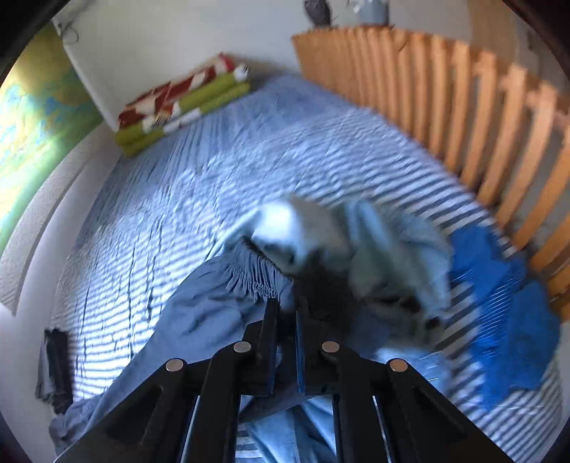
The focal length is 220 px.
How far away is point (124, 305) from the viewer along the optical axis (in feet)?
1.211

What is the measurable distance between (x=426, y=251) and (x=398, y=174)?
17.4cm

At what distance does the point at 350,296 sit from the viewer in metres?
0.215

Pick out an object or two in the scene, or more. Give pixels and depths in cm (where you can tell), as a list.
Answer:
- gathered waistband (249,274)
- light blue garment (374,249): 24.7 cm

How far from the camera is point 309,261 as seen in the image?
0.228 m

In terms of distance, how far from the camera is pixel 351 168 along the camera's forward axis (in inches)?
14.96

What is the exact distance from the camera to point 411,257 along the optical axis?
9.27 inches

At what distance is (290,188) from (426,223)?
0.240 m

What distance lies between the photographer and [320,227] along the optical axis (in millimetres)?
251

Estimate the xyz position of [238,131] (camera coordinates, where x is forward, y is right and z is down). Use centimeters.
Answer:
(62.9, -15.3, -36.8)

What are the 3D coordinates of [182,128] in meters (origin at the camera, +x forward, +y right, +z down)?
(0.919, -0.533, -0.605)

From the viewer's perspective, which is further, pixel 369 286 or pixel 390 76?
pixel 390 76

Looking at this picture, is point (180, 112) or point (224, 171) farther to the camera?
point (180, 112)

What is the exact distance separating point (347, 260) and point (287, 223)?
80 millimetres

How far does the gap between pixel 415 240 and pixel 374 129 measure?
13.26 inches

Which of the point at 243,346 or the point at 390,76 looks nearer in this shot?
the point at 243,346

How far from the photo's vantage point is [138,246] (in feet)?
1.484

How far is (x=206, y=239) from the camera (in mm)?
382
